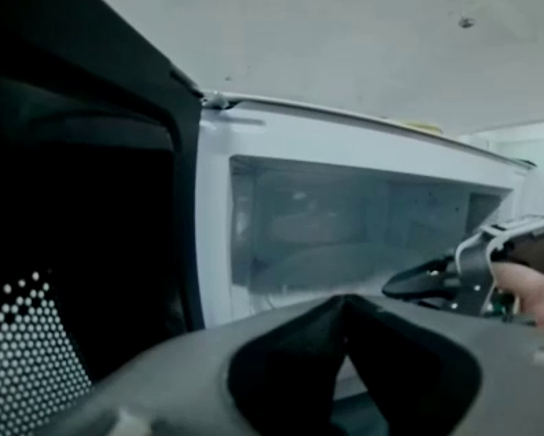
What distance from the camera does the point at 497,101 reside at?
5.203 ft

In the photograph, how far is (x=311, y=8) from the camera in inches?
82.00

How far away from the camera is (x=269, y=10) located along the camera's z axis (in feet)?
7.297

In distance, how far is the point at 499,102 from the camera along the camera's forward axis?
61.91 inches

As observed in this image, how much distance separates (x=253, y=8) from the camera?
7.307ft

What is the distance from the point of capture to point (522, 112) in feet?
4.160
